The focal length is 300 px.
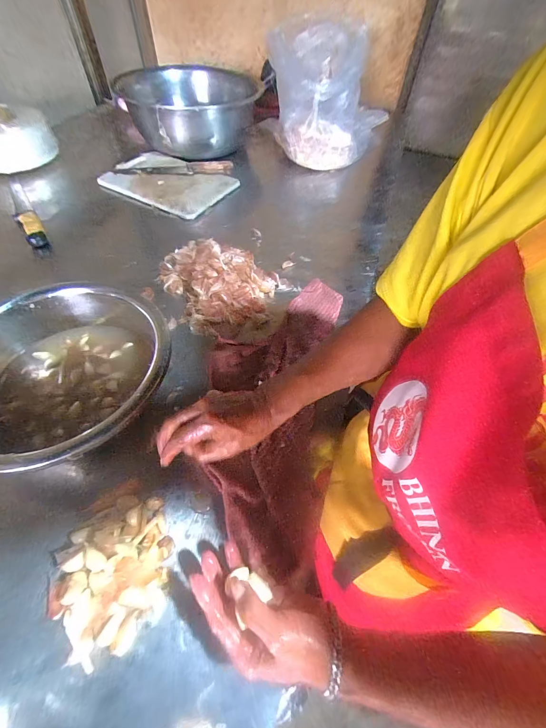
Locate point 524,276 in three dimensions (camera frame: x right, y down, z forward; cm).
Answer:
(14.9, -5.2, 18.0)

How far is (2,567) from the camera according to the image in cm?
35.1

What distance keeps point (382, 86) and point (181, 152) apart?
0.917 meters

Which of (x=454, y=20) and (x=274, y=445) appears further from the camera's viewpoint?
(x=454, y=20)

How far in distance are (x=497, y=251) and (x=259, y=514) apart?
365 millimetres

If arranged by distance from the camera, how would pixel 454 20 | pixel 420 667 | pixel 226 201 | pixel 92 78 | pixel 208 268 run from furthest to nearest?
pixel 454 20
pixel 92 78
pixel 226 201
pixel 208 268
pixel 420 667

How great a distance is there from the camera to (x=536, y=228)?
0.582 feet

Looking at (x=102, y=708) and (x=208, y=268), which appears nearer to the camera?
(x=102, y=708)

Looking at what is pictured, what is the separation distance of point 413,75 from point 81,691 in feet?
9.212

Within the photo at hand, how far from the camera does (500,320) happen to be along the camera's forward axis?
7.45 inches

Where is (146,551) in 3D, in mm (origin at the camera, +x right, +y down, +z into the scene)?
(-146, 217, 351)

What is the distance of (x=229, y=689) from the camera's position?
0.995 feet

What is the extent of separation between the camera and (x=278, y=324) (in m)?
0.577

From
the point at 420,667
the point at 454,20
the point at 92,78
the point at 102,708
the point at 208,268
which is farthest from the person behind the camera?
the point at 454,20

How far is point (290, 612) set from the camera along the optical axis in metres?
0.277

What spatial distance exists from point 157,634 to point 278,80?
147.6cm

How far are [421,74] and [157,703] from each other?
2743mm

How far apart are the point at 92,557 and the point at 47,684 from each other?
11.2cm

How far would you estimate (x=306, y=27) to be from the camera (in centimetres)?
97.4

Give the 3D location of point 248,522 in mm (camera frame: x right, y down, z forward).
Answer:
(-30, 199, 382)

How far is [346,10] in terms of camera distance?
119.8 centimetres

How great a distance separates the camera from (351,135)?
36.31 inches

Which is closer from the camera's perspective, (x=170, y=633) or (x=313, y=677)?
(x=313, y=677)
